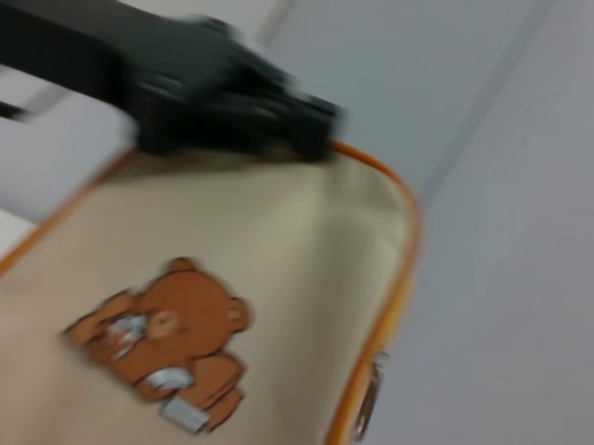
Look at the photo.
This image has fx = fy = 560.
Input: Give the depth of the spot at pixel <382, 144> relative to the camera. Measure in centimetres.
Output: 64.7 cm
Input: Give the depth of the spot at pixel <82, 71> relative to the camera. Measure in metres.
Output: 0.203 m
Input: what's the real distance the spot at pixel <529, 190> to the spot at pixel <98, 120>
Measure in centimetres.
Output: 55.5 cm
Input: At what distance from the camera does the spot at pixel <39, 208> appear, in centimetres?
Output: 77.3 cm
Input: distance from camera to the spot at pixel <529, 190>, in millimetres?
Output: 525 mm
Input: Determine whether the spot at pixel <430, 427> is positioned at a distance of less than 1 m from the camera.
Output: yes
